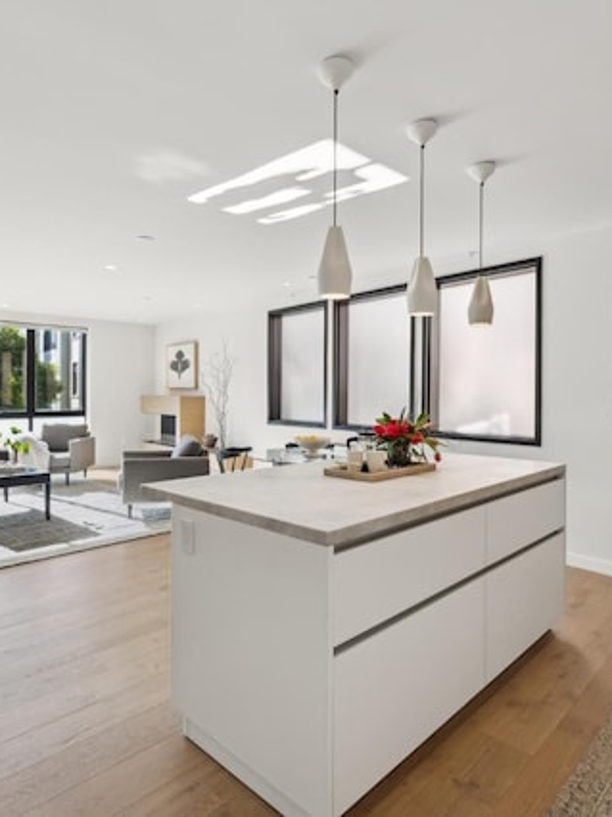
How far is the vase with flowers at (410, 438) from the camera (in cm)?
273.2
